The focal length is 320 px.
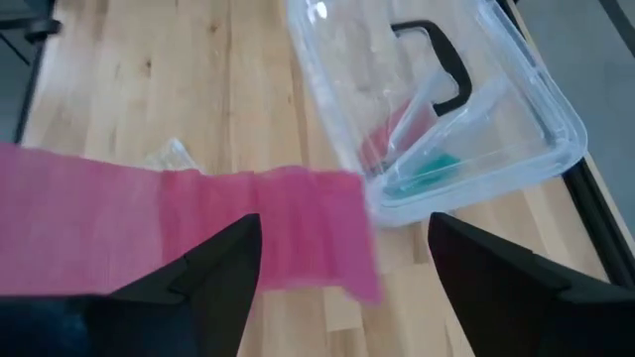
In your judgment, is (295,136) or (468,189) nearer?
(468,189)

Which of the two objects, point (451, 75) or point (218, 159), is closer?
point (451, 75)

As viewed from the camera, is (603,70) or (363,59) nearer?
(363,59)

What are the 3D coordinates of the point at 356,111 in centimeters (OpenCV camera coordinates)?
(3.4, -5.6, 27.6)

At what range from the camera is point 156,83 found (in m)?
0.487

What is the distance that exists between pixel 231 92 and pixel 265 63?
0.069m

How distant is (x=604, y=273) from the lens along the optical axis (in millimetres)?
364

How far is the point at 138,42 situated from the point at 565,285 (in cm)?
62.0

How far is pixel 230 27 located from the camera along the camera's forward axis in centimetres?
51.8

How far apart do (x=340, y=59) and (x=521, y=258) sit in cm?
25.3

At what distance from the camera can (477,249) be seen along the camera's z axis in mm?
79

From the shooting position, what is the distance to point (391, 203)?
0.816 feet

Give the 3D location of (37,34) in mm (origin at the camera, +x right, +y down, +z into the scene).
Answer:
(-473, -241, 539)

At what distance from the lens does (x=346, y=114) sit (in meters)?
0.276

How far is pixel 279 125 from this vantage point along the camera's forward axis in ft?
1.461

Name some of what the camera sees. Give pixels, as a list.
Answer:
- strip (198, 228)

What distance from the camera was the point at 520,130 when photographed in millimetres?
264

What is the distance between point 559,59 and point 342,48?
1507mm
